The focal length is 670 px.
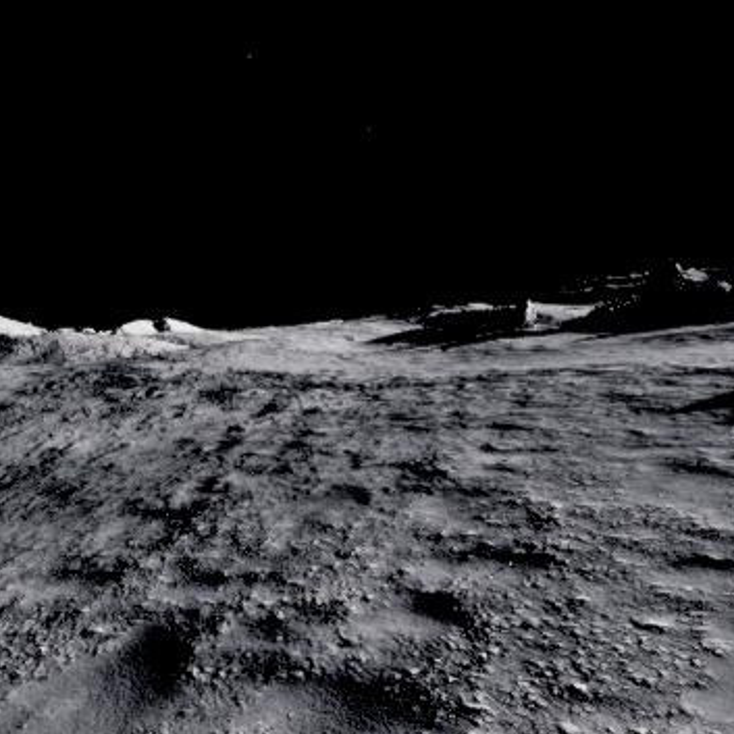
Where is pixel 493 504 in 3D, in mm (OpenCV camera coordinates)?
(1372, 1491, 7033)

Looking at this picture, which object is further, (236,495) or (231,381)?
(231,381)

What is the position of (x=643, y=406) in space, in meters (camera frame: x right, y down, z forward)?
(4.97, 0.75, 11.68)

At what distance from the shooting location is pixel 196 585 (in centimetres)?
595

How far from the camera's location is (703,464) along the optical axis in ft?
24.6

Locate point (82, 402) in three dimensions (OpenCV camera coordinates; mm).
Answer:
(-11067, 1481, 26497)

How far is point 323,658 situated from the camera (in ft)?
13.9

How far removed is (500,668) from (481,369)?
2343cm

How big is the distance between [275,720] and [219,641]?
121cm

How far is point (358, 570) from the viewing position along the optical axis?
5.67m

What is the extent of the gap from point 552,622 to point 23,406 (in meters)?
26.9

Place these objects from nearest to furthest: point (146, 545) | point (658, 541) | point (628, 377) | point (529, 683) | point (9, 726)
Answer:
point (529, 683) → point (9, 726) → point (658, 541) → point (146, 545) → point (628, 377)

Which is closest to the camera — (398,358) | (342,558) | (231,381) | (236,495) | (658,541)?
(658,541)

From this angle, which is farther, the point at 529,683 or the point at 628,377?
the point at 628,377

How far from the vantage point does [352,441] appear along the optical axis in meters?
12.3

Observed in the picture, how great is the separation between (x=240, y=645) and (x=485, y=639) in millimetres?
1692

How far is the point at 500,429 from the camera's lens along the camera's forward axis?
11.4 metres

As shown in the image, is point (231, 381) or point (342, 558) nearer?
point (342, 558)

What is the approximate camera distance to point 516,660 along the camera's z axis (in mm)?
3863

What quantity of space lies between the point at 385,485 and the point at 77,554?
144 inches

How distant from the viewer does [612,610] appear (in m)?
4.30

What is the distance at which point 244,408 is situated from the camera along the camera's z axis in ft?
68.9

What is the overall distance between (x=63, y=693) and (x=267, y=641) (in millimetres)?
1304
